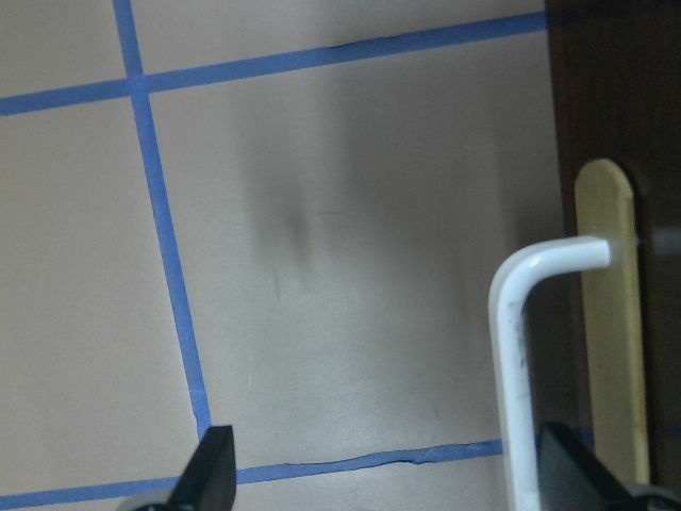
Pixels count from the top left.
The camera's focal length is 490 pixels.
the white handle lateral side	Right.
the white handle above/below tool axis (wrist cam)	Up by 2.1 inches.
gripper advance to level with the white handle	0.7 inches.
